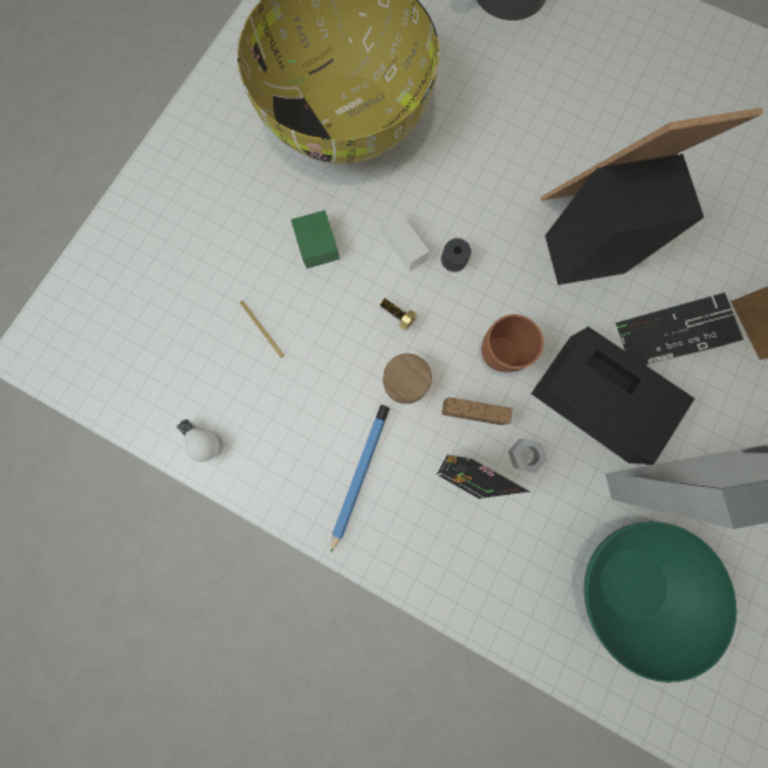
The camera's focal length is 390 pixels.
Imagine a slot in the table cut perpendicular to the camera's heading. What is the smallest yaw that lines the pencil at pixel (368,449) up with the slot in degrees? 70
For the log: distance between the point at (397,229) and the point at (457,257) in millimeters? 61
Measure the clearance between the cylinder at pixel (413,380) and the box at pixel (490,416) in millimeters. 17
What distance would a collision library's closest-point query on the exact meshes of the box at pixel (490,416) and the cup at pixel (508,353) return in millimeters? 29
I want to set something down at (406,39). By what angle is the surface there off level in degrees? 64
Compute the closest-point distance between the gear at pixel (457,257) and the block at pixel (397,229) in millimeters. 13
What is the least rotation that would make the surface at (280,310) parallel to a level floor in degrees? 0
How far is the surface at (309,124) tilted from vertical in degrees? 89
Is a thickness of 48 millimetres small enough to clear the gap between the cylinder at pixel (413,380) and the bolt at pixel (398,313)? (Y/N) N.
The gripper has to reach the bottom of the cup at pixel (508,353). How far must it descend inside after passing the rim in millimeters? 41
